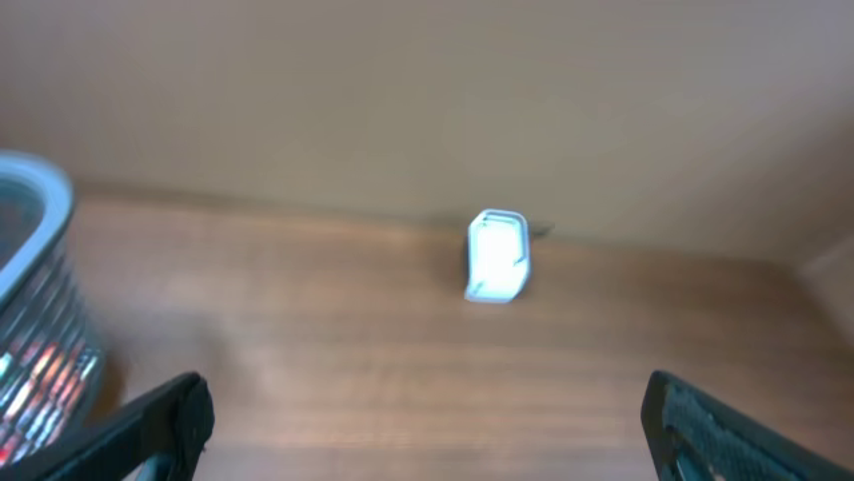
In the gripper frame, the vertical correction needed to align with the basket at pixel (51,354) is 18.5 cm down.
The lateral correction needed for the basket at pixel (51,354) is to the left.
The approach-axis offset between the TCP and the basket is 22.6 cm.
